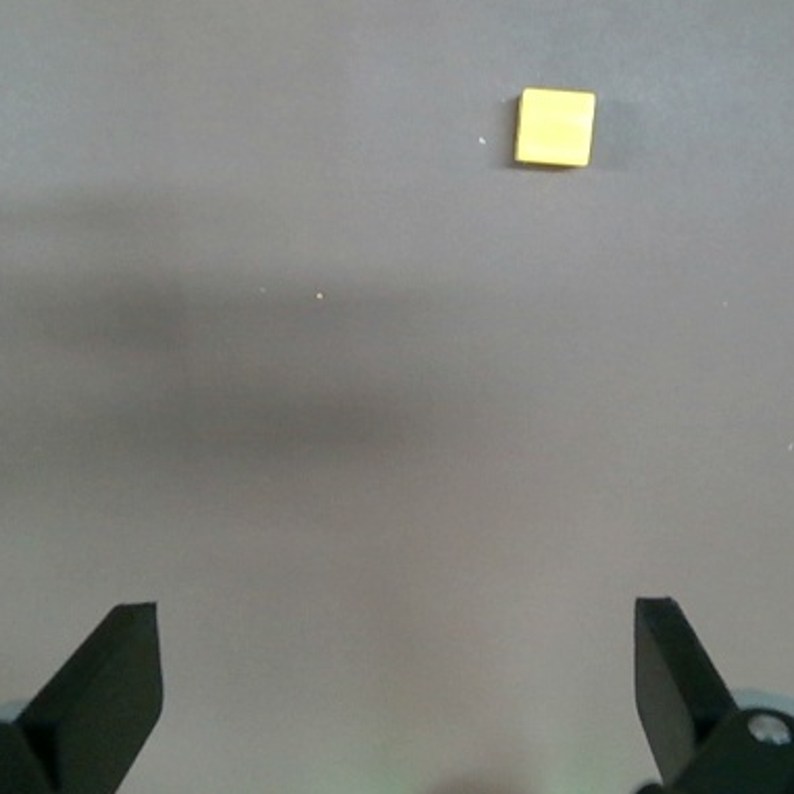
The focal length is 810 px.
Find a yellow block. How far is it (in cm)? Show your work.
Position in the image: (555, 132)
Endpoints: (552, 165), (558, 91)
Span in pixels = sqrt((558 - 552)^2 + (165 - 91)^2) = 74 px
True span: about 5.1 cm
Distance from the camera = focal length * true span / span in pixels = 810 * 5.1 / 74 = 55.8 cm
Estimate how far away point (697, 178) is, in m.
0.607
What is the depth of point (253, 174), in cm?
61.7
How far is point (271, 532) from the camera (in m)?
0.669
